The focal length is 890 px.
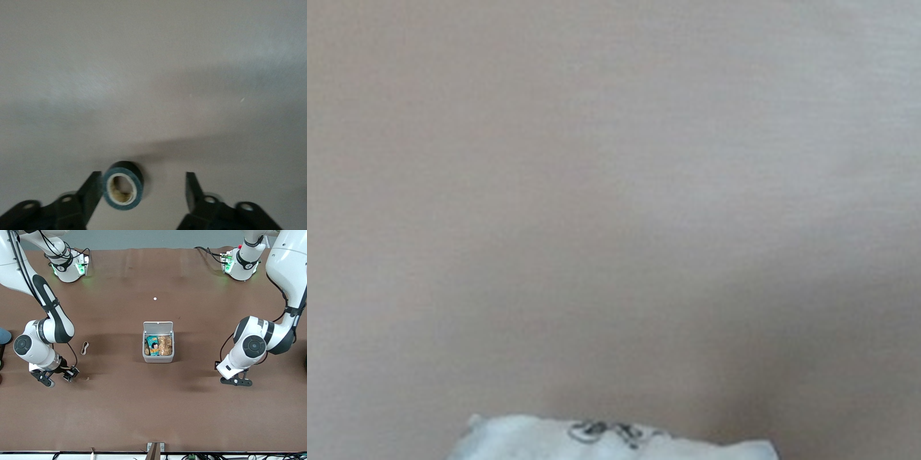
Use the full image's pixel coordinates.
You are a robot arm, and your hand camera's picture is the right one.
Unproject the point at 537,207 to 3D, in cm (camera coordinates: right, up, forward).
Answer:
(-1.7, 0.5, 20.4)

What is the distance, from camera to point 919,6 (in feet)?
0.618

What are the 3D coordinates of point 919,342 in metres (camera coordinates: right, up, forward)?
(0.067, -0.025, 0.189)

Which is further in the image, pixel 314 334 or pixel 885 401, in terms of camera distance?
pixel 314 334

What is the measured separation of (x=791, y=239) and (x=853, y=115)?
1.16 inches

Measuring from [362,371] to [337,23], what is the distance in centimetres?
8.1

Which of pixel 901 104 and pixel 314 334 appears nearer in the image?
pixel 901 104

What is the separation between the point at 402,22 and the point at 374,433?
0.317 ft

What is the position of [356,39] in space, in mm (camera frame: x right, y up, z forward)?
(-59, 43, 211)

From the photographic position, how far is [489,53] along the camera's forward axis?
20.5cm

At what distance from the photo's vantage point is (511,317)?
0.675 ft

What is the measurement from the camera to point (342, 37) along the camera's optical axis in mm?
211

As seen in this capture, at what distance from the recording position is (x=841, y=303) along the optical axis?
0.631 feet

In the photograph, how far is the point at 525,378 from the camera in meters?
0.206

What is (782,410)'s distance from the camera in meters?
0.195

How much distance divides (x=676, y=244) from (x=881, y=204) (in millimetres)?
45

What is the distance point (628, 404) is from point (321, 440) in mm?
77

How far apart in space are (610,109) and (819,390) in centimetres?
7.8

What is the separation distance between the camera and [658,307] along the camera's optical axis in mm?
200

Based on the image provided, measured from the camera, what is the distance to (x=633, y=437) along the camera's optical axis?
11.8cm
